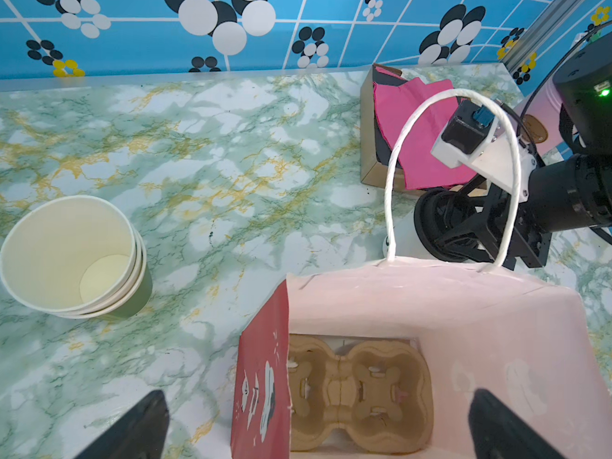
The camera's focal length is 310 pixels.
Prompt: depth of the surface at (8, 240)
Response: 23.7 centimetres

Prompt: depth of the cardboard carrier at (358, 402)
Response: 35.5 centimetres

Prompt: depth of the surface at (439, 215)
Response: 35.6 centimetres

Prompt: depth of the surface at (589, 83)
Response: 19.5 centimetres

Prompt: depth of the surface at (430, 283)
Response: 21.4 centimetres

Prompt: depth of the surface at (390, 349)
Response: 36.9 centimetres

